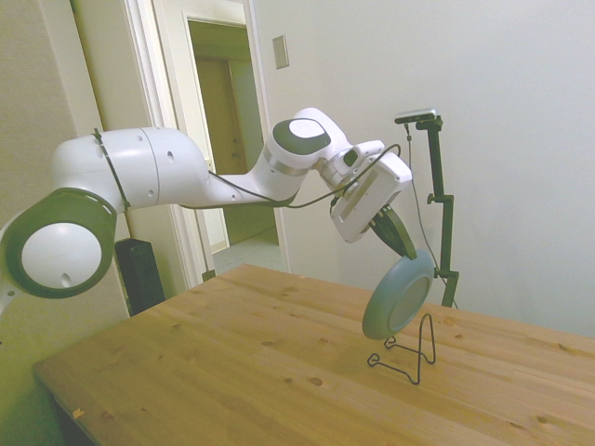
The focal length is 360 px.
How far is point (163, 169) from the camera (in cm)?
48.4
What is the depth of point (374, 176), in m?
0.615
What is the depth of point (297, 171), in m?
0.641
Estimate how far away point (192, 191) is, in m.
0.542
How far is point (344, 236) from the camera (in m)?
0.716
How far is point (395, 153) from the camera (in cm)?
60.4
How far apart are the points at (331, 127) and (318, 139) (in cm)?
6.7
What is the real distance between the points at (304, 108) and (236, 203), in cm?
22.7
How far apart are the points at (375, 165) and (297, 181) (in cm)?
14.6
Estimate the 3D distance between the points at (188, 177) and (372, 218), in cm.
32.4
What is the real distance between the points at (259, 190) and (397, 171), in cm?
25.3
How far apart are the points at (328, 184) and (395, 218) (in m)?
0.137
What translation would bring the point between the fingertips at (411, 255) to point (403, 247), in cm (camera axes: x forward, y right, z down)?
-0.6, -1.4, -1.3
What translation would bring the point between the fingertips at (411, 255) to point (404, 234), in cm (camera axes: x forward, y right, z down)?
0.3, -1.0, -3.5
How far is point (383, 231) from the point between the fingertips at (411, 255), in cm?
6.1
